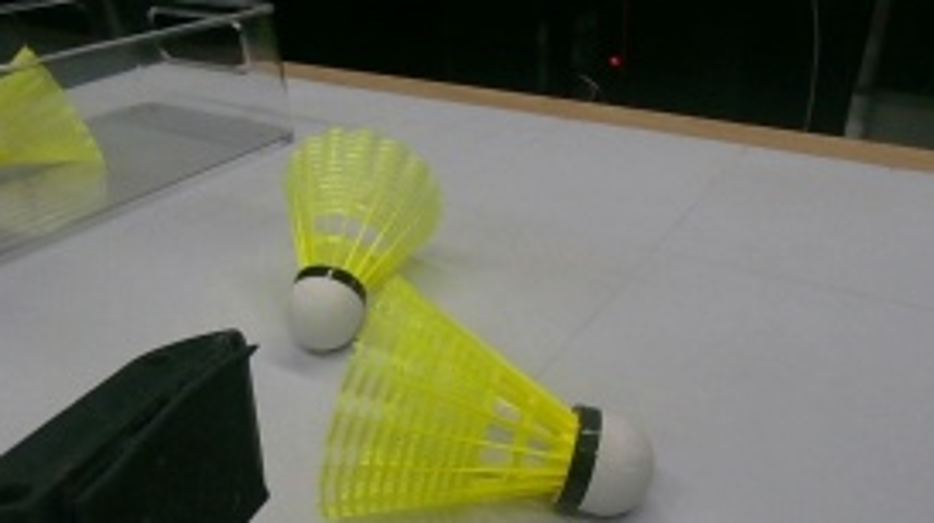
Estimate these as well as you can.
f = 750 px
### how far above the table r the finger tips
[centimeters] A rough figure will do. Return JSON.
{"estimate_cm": 8}

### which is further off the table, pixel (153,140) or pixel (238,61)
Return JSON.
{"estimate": "pixel (238,61)"}

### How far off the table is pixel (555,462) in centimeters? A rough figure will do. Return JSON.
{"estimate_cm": 2}

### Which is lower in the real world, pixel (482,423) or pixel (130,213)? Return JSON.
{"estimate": "pixel (130,213)"}

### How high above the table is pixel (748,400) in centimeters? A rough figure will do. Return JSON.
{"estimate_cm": 0}

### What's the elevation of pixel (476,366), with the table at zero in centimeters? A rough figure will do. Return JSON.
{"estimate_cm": 4}

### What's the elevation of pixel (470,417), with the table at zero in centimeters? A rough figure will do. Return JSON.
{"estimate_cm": 3}

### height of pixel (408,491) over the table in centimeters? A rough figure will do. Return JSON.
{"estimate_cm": 2}

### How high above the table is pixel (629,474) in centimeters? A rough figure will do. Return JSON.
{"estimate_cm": 2}

